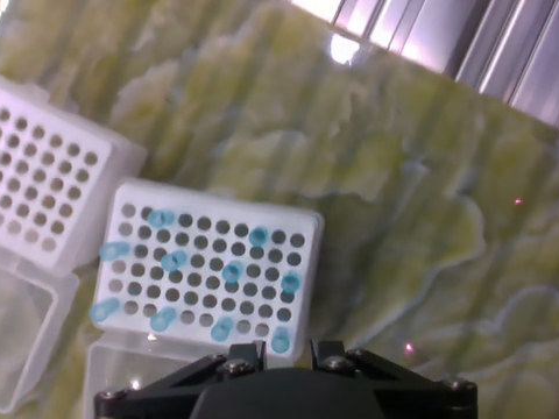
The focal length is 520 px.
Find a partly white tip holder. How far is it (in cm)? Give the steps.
Pixel: (211, 256)
Endpoints: (95, 294), (306, 328)
Apparent size = √((306 - 95)² + (328 - 294)²) = 214 px
True size ≈ 11.7 cm
Distance from the camera = focal length · true size / apparent size = 520 · 11.7 / 214 = 28.4 cm
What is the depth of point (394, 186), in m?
0.34
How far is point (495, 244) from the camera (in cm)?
34.6
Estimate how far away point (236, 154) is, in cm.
34.3
